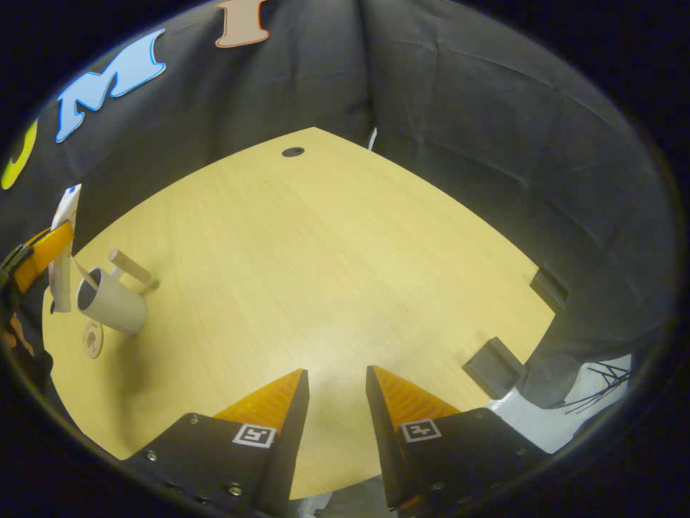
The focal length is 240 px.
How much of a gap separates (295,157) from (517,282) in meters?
0.516

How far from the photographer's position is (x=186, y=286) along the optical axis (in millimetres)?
276

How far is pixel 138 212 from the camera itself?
0.396m

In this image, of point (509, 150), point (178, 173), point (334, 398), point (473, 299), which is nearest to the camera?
point (334, 398)

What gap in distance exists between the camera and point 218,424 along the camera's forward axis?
0.059 metres

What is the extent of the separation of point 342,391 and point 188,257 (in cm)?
31.1

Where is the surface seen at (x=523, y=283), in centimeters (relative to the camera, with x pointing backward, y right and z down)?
(-27.9, 27.9, 4.1)

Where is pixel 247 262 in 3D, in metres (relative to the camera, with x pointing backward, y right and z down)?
(-0.301, -0.135, 0.006)

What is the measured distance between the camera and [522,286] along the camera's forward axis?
0.276 meters

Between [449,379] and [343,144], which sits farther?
[343,144]

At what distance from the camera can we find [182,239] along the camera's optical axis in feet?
1.082

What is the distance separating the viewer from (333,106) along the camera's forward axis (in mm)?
589

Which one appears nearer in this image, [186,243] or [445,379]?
[445,379]

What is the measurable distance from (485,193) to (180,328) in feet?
2.217

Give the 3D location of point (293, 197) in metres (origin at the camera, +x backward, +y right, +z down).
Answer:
(-0.381, -0.088, -0.122)

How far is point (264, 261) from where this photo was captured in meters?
0.302

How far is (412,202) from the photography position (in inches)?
14.70

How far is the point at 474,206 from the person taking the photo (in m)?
0.517

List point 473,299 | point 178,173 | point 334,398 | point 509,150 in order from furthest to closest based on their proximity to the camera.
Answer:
point 178,173 > point 509,150 > point 473,299 > point 334,398

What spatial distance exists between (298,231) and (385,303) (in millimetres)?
171

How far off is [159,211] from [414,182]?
1.818 ft

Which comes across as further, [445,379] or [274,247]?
[274,247]

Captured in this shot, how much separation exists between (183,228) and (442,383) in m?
0.484
